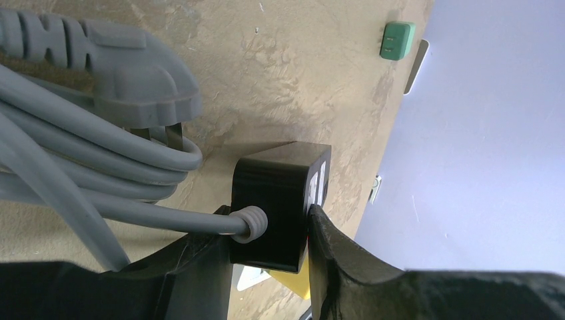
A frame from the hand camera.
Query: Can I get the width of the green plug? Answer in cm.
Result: 3.6 centimeters.
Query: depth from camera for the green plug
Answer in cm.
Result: 34.1 centimeters.
